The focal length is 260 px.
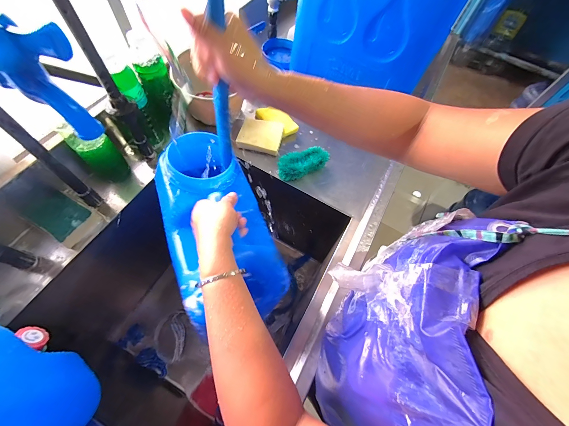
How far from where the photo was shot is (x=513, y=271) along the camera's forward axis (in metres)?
0.192

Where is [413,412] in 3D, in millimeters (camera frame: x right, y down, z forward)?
(95, 147, 188)

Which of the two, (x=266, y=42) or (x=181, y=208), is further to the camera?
(x=266, y=42)

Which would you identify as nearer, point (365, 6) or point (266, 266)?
point (266, 266)

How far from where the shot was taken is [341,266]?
0.975 feet

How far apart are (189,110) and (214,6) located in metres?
0.416

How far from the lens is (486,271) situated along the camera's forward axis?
21.2cm

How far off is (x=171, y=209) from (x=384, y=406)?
0.375 metres

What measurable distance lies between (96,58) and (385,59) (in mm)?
538

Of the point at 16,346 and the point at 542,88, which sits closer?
the point at 16,346

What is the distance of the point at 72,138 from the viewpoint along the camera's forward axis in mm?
456

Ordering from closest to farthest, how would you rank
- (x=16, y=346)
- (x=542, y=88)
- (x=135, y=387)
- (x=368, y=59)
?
(x=16, y=346) < (x=368, y=59) < (x=135, y=387) < (x=542, y=88)

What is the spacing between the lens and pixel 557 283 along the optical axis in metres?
0.172

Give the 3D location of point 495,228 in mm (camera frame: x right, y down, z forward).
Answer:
(187, 14, 227)

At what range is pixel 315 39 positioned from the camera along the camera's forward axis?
579mm

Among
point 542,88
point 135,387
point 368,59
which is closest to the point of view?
point 368,59

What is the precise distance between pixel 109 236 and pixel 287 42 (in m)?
0.807

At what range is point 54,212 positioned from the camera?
0.487m

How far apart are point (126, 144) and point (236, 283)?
0.511 m

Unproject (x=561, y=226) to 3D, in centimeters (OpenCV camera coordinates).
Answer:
(20.4, 1.0, 18.8)

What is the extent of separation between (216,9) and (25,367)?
44.3cm

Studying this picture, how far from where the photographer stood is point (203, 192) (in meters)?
0.426

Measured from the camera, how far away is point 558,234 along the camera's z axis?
188mm
